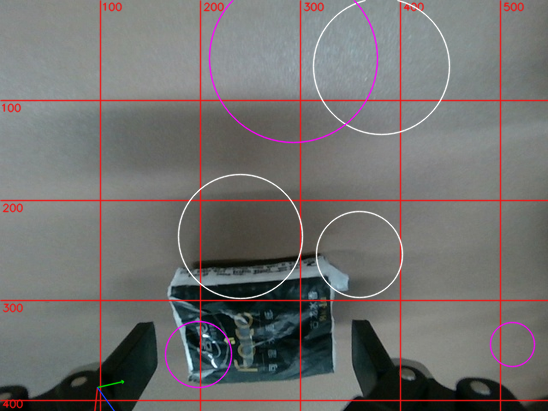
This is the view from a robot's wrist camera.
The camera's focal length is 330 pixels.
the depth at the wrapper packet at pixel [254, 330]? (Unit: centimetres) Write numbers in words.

Fifteen centimetres

